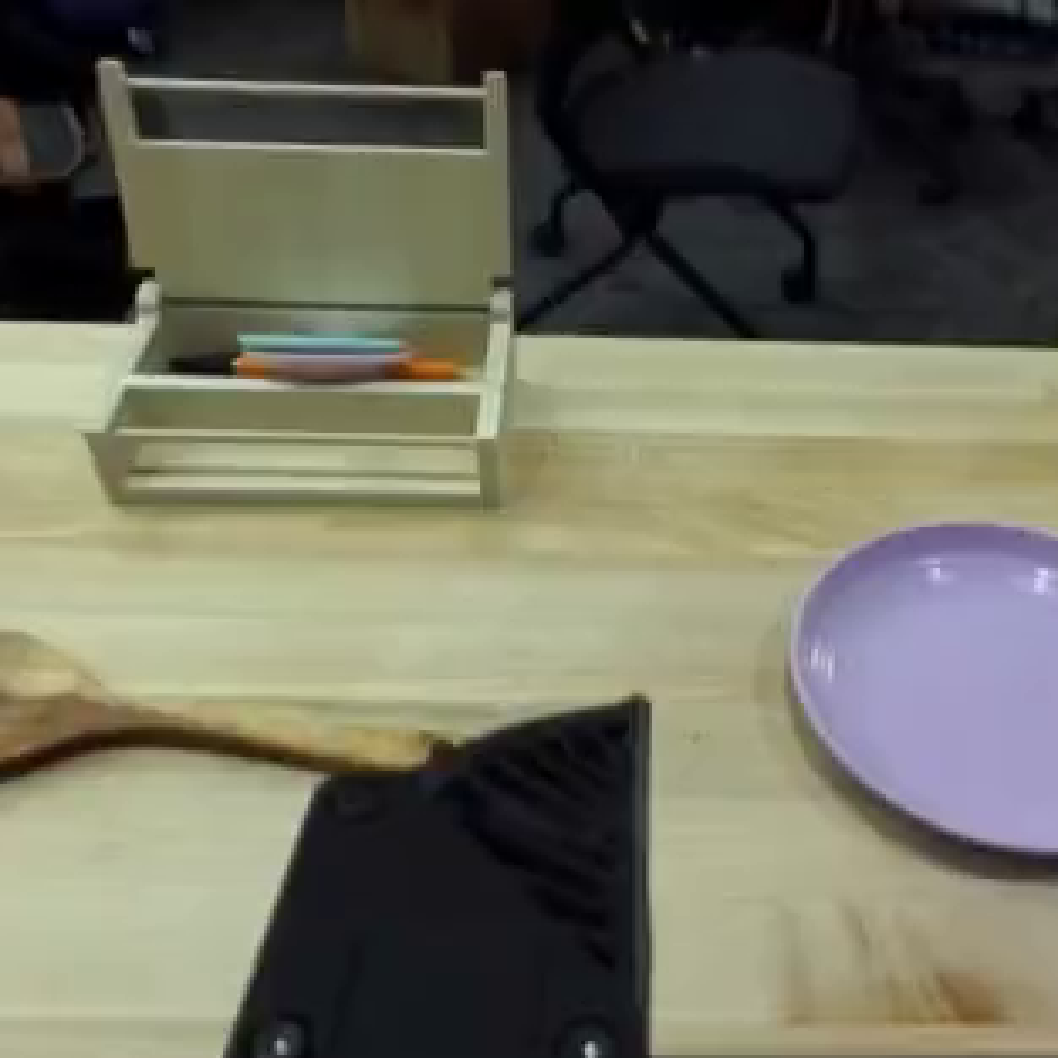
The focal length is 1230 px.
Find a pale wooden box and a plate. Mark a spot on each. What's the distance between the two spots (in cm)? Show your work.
Pale wooden box: at (305, 238), depth: about 60.9 cm
Plate: at (1012, 677), depth: about 51.9 cm
Offset across the image: about 38.8 cm
Depth offset = 60.9 - 51.9 = 9.0 cm
Total distance = sqrt(offset across the image^2 + depth offset^2) = sqrt(38.8^2 + 9.0^2) = 39.8 cm
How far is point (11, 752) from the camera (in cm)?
46.7
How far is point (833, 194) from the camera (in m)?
1.761
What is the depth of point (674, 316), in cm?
233.8
